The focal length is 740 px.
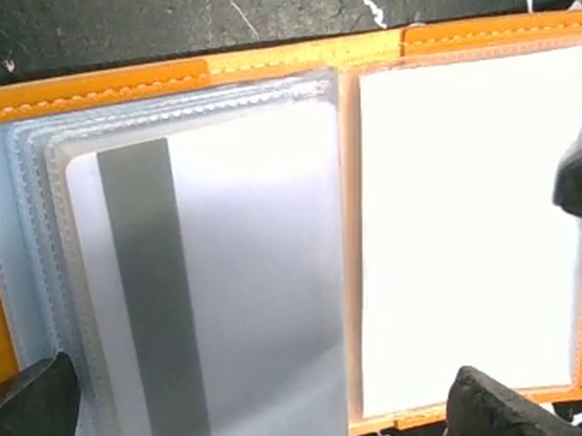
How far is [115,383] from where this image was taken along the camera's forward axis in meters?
0.15

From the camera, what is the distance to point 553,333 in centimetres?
19.3

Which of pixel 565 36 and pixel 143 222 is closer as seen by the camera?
pixel 143 222

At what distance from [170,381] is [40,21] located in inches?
2.90

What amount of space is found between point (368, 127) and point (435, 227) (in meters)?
0.03

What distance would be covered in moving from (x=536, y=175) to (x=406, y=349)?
5.2 cm

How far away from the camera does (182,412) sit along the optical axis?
0.15 meters

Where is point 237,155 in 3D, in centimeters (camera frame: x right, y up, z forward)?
(-1.0, 1.2, 14.2)

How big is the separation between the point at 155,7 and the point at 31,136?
33 millimetres

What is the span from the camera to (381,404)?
189 millimetres

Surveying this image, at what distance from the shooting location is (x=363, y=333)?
7.03 inches

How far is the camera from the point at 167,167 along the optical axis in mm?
137

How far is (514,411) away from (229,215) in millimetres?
65

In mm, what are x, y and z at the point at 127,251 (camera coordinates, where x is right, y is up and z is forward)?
(-31, -6, 139)

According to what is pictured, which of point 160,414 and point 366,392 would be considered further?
point 366,392

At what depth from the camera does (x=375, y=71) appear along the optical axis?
155mm

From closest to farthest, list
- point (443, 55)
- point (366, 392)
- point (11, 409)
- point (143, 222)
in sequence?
point (11, 409), point (143, 222), point (443, 55), point (366, 392)

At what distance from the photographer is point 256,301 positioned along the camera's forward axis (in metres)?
0.15

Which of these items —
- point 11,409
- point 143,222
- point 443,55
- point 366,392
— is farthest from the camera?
point 366,392

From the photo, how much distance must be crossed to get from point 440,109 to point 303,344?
5.9cm

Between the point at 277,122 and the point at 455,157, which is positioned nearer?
the point at 277,122

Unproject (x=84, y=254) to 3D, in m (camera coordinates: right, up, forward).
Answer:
(-0.038, -0.007, 0.135)

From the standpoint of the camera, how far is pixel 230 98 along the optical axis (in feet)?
0.47
